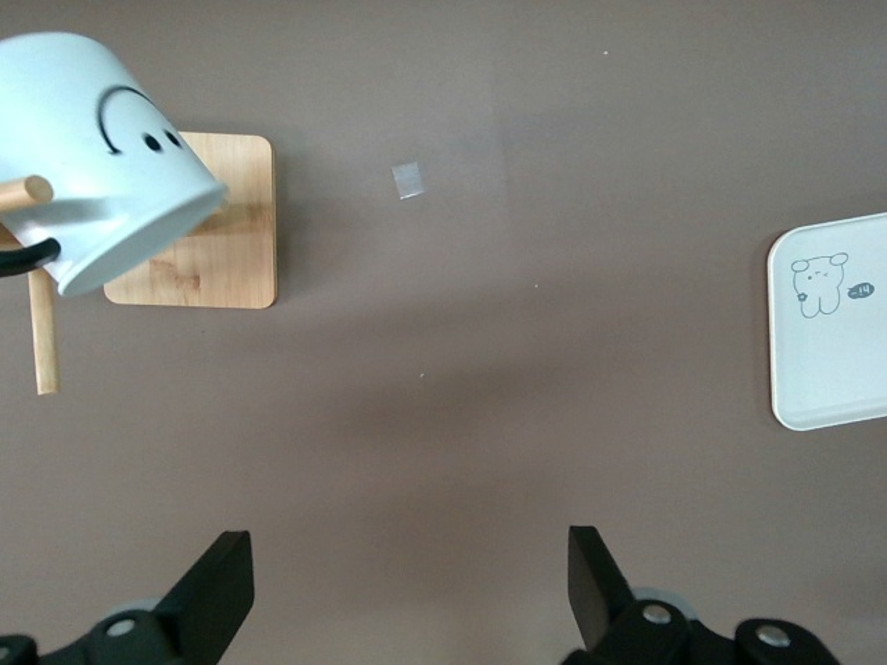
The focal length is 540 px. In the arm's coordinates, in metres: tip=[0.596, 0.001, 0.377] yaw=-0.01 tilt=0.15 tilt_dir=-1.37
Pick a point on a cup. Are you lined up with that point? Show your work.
Cup: at (81, 125)
Spot straight below the gripper: (424, 311)
Offset right in the picture ≈ -0.140 m
Offset up in the picture ≈ 0.139 m
Picture right, in the arm's axes = (cos(yaw), sin(yaw)) = (cos(-0.01), sin(-0.01)) = (1.000, -0.010)
Picture up, in the arm's axes = (-sin(yaw), cos(yaw)) = (0.010, 1.000)
Move = offset right × picture right + offset up × picture up = -0.140 × (1.000, -0.010) + 0.139 × (0.010, 1.000) = (-0.139, 0.140) m
Goal = tip + move = (0.596, 0.001) + (-0.139, 0.140) = (0.457, 0.141) m
Length of the move = √((-0.139)² + 0.140²) = 0.197 m
Lined up (within 0.02 m)? 0.197 ≥ 0.02, so no
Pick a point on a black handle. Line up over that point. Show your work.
Black handle: at (17, 262)
Spot straight below the gripper: (424, 311)
Offset right in the picture ≈ -0.167 m
Offset up in the picture ≈ 0.082 m
Picture right, in the arm's axes = (cos(yaw), sin(yaw)) = (cos(-0.01), sin(-0.01)) = (1.000, -0.010)
Picture up, in the arm's axes = (-sin(yaw), cos(yaw)) = (0.010, 1.000)
Move = offset right × picture right + offset up × picture up = -0.167 × (1.000, -0.010) + 0.082 × (0.010, 1.000) = (-0.166, 0.084) m
Goal = tip + move = (0.596, 0.001) + (-0.166, 0.084) = (0.430, 0.085) m
Length of the move = √((-0.166)² + 0.084²) = 0.186 m
Lined up before moving (within 0.02 m)? 0.186 ≥ 0.02, so no
